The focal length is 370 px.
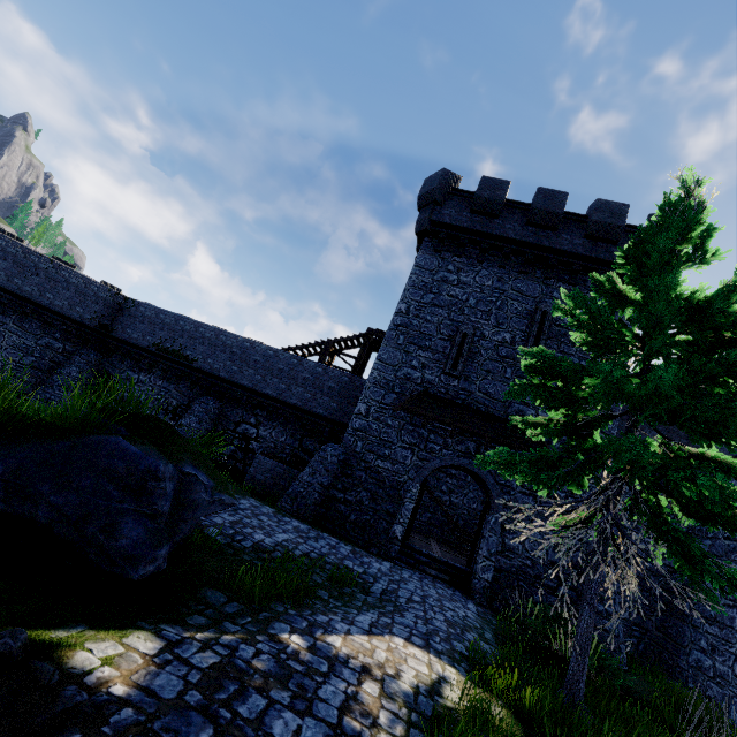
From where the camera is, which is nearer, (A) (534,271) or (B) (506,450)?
(B) (506,450)

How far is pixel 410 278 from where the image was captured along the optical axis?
17.2 meters

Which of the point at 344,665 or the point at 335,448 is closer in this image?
the point at 344,665

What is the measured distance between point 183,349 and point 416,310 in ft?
44.3

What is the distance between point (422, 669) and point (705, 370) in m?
6.22

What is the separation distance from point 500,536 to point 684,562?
8.01m

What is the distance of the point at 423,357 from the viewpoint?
15836mm

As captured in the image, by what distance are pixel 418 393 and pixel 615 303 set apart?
8198 mm

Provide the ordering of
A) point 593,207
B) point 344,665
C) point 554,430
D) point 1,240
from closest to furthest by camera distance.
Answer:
point 344,665, point 554,430, point 593,207, point 1,240

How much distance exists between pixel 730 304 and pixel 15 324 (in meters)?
29.0

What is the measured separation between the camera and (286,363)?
19.9m

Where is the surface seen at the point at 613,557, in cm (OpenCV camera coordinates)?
(1009, 781, 1519)

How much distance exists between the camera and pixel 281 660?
13.7ft

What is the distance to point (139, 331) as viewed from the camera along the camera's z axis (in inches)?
855

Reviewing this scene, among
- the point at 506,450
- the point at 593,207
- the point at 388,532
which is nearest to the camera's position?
the point at 506,450

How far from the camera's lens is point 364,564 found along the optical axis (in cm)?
1057

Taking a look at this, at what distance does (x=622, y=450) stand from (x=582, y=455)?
5.82 feet

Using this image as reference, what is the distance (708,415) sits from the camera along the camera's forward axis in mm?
5188

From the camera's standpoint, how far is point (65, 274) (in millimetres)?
20984

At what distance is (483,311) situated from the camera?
16156mm

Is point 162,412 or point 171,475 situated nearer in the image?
point 171,475

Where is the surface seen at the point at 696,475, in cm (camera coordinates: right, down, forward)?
(416, 135, 468)

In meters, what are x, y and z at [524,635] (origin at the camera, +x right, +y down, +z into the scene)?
(4.26, 7.28, 10.06)
